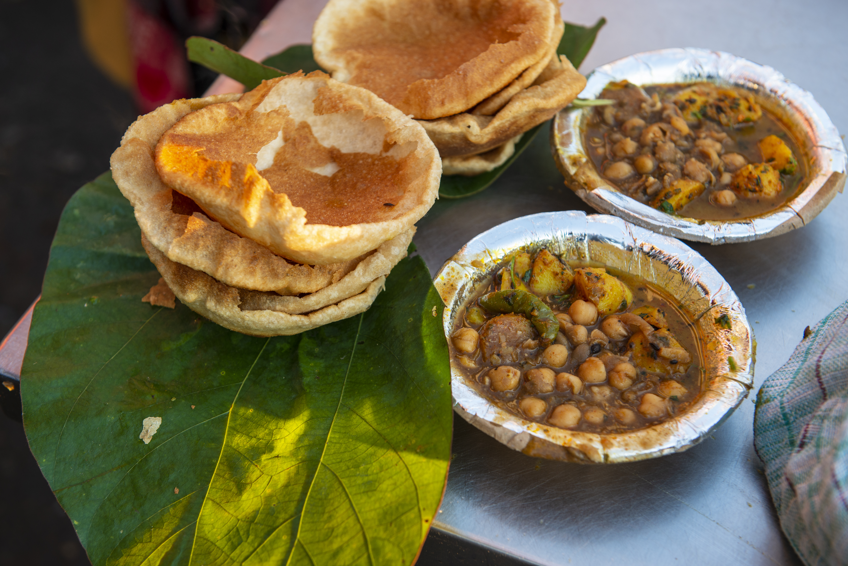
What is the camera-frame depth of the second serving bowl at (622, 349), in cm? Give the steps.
Opposite edges: (445, 335), (751, 335)
Real size parallel to the image plane ≈ 12.9 cm
Size in pixels = 751 − 445 = 306 px
Focal length ≈ 1410 px
Depth = focal length × real size / size in pixels = 1410 × 12.9 / 306 = 59.4 cm
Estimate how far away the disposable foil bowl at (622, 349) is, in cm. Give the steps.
Opposite edges: (445, 335), (751, 335)
Real size parallel to the image plane ≈ 12.9 cm
Size in pixels = 751 − 445 = 306 px
Depth = focal length × real size / size in pixels = 1410 × 12.9 / 306 = 59.4 cm
